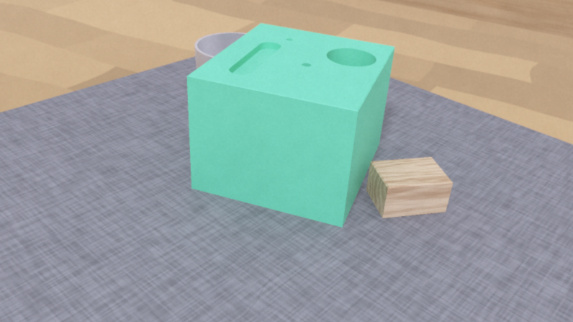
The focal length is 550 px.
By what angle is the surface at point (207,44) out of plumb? 2°
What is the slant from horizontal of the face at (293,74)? 0°
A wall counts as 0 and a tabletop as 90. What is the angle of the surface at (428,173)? 90°
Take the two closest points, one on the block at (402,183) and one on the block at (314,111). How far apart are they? 4 mm
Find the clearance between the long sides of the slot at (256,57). 13 mm
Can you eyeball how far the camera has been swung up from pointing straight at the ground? 58°
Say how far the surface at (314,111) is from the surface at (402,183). 66 mm
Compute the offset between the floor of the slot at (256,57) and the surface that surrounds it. 4 mm
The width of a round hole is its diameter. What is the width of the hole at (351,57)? 28 mm
